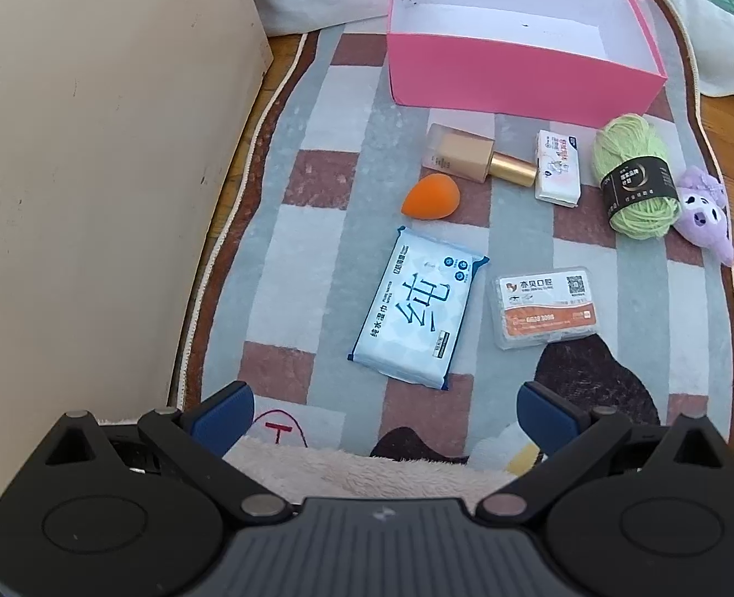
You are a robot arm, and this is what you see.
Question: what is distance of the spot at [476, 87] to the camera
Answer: Looks like 362 millimeters.

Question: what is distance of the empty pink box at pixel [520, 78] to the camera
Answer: Looks like 337 millimeters.

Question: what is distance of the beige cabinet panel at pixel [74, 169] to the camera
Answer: Looks like 203 millimeters.

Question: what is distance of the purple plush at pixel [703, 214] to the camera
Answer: Looks like 308 millimeters.

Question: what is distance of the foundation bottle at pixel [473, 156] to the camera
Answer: Looks like 351 millimeters.

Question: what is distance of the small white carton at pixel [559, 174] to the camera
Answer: Looks like 350 millimeters.

